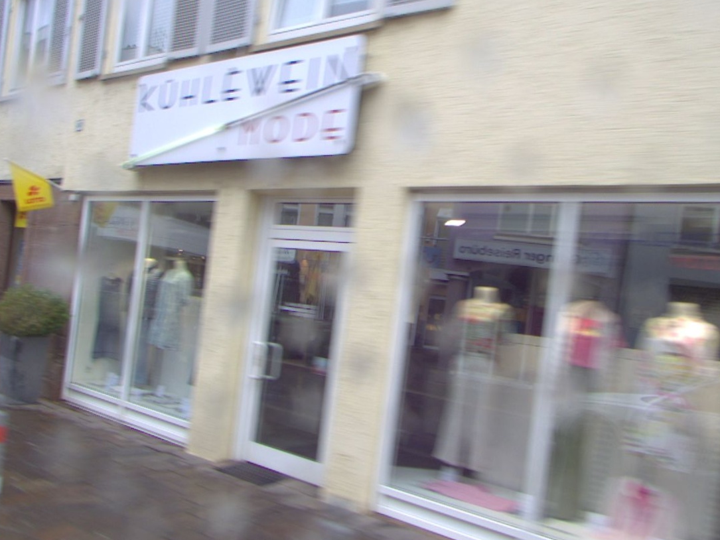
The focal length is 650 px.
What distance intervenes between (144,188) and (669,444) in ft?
18.3

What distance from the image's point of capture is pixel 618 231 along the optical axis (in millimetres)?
4891

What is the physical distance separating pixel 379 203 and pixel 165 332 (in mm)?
3446

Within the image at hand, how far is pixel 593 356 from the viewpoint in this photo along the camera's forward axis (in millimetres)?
4494

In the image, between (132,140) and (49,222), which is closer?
(132,140)

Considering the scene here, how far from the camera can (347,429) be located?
5.00 m

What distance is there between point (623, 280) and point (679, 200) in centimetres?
403

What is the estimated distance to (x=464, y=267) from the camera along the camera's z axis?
10.4m

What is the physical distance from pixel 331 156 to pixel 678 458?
3.27 metres

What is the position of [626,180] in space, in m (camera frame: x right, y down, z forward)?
(1.61, -0.52, 3.95)

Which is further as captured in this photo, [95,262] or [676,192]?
[95,262]

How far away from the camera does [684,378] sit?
4.02m

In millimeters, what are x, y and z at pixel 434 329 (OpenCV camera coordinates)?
(1700, 1310, 14865)

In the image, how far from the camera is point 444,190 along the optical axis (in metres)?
4.78

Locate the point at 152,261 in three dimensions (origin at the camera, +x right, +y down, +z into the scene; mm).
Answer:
(-2505, -94, 8063)

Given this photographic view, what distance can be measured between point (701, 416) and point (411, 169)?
2.66 metres

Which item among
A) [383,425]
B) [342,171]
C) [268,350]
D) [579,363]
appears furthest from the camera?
[268,350]

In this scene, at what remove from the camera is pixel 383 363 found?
4914 mm

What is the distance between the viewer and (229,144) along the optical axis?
6028mm

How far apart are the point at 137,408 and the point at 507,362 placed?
3942mm

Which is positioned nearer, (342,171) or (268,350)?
(342,171)

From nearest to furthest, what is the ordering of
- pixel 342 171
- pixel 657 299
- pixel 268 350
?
pixel 342 171 → pixel 268 350 → pixel 657 299

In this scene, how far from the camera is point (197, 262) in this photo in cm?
879
